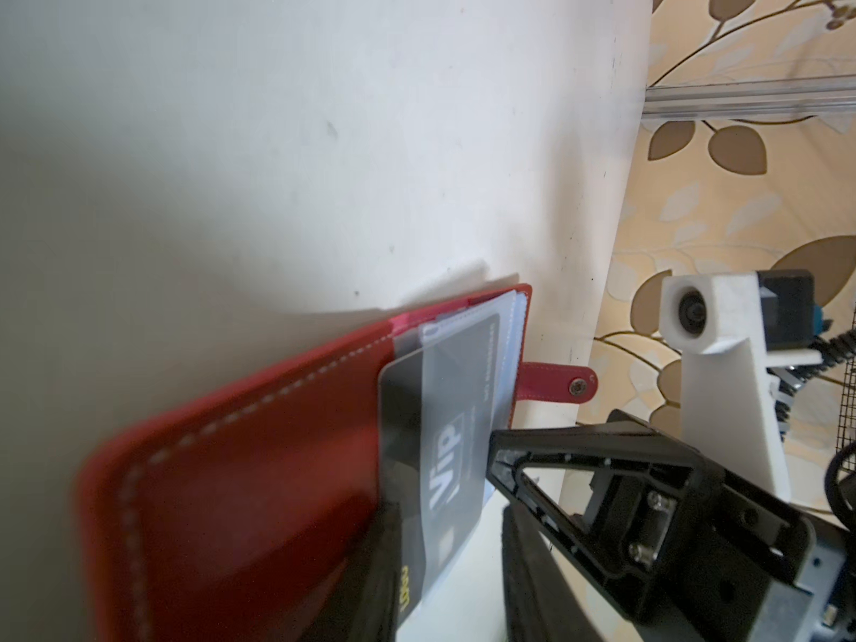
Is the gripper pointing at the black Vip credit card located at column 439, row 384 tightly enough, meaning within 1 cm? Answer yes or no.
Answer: no
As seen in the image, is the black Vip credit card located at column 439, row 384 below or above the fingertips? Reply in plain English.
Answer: In the image, the black Vip credit card located at column 439, row 384 is above the fingertips.
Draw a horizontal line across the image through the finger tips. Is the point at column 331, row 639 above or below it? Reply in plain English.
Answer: The point at column 331, row 639 appears below the finger tips in the image.
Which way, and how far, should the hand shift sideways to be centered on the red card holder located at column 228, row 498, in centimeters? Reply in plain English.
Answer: The side-to-side move that centers the gripper on the red card holder located at column 228, row 498 is 3.6 cm to the left.
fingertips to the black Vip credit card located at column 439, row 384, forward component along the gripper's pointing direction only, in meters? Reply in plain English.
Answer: Moving straight along its axis, the tool tip reaches the level of the black Vip credit card located at column 439, row 384 after 0.031 m.
